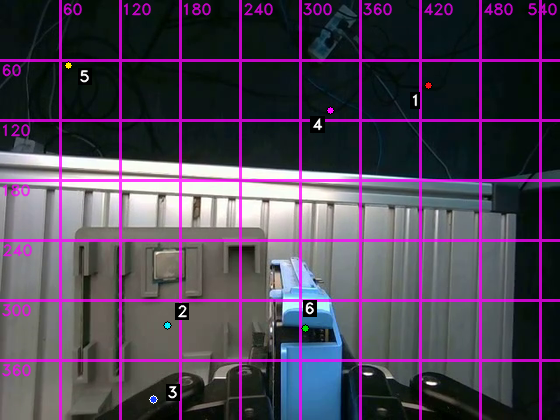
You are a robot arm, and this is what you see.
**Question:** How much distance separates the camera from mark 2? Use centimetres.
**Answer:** Roughly 38.5 centimetres.

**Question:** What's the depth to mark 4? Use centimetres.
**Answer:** About 129.8 centimetres.

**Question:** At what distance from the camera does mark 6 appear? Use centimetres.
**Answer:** That's 11.8 centimetres.

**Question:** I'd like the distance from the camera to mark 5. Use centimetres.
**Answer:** Somewhere near 117.1 centimetres.

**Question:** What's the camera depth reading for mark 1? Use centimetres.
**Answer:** 134.7 centimetres, roughly.

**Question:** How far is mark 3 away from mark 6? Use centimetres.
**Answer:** Approximately 5.1 centimetres.

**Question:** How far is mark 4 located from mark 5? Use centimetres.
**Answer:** 92.9 centimetres

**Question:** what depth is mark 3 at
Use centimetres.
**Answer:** About 9.3 centimetres.

